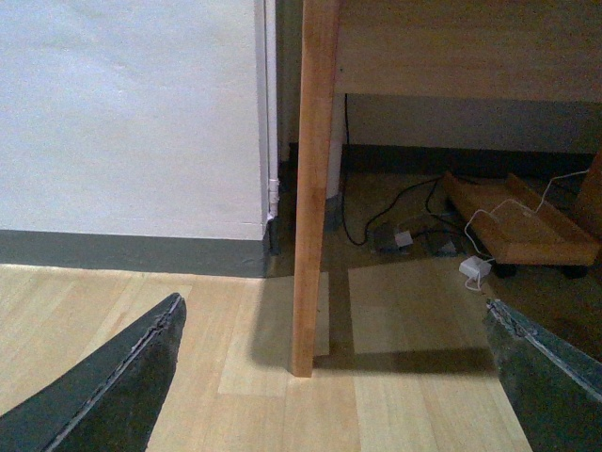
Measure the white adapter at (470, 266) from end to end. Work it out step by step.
Real size ≈ 6.6 cm
Opposite edges: (462, 262), (486, 274)
Size in pixels = √((486 - 462)² + (274 - 262)²) = 27 px
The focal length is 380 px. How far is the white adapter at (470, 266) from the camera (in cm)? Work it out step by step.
Distance = focal length × real size / size in pixels = 380 × 6.6 / 27 = 92.9 cm
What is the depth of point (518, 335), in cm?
8.6
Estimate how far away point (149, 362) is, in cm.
8.0
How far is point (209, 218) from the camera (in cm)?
82.7
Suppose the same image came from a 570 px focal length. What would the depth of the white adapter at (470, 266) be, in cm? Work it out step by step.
Distance = focal length × real size / size in pixels = 570 × 6.6 / 27 = 139.3 cm
